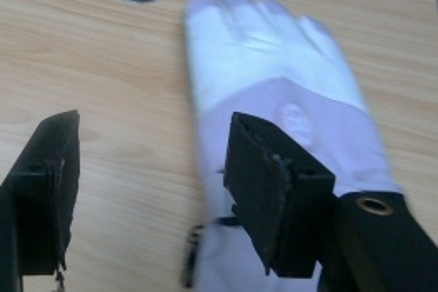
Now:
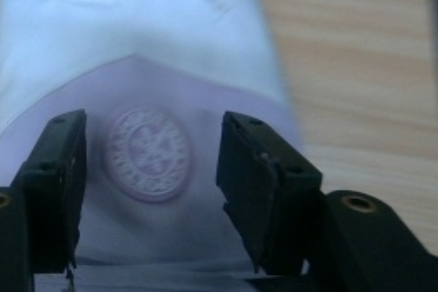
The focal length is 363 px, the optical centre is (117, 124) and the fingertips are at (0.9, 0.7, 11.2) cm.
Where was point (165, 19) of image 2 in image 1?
[298, 61]
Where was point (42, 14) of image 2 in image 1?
[227, 51]
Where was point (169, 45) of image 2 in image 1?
[302, 75]
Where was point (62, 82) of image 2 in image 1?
[244, 87]
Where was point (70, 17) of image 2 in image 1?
[247, 54]
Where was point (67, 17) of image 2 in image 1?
[245, 54]
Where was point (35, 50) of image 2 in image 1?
[226, 70]
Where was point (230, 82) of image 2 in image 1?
[337, 98]
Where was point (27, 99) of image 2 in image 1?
[224, 93]
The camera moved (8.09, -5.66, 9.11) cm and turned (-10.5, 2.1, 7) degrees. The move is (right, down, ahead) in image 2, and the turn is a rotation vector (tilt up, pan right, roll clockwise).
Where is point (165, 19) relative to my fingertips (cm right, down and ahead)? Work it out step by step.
In image 1: (298, 61)
Lens distortion: small
Without the rotation = (298, 61) rotated by (10.5, -2.1, -7) degrees = (278, -31)
Shift in x = 278 − 165 = 113 px
Pixels from centre = 278 − 117 = 161 px
Depth = (focal length × move right − pixels from centre × move ahead) / shift = (363 × 8.09 − 161 × 9.11) / 113 = (2936.67 − 1466.71) / 113 = 1469.96 / 113 = 13.0 cm
Right of the camera = (x − centre x) × depth / focal length = (165 − 117) × 13.0 / 363 = 1.7 cm
Down from the camera = (y − centre y) × depth / focal length = (19 − 124) × 13.0 / 363 = -3.8 cm
From the fingertips = (right, down, depth) − fingertips = (1.7, -3.8, 13.0) − (0.9, 0.7, 11.2) = (0.8, -4.5, 1.8) cm
Would the fingertips close on that exact spot? no
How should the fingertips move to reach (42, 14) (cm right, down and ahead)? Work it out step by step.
In image 1: (227, 51)
Lens distortion: small
Without the rotation = (227, 51) rotated by (10.5, -2.1, -7) degrees = (204, -33)
Shift in x = 204 − 42 = 162 px
Pixels from centre = 204 − 117 = 87 px
Depth = (focal length × move right − pixels from centre × move ahead) / shift = (363 × 8.09 − 87 × 9.11) / 162 = (2936.67 − 792.57) / 162 = 2144.1 / 162 = 13.2 cm
Right of the camera = (x − centre x) × depth / focal length = (42 − 117) × 13.2 / 363 = -2.7 cm
Down from the camera = (y − centre y) × depth / focal length = (14 − 124) × 13.2 / 363 = -4.0 cm
From the fingertips = (right, down, depth) − fingertips = (-2.7, -4.0, 13.2) − (0.9, 0.7, 11.2) = (-3.6, -4.7, 2.0) cm
Would the fingertips close on that exact spot? no
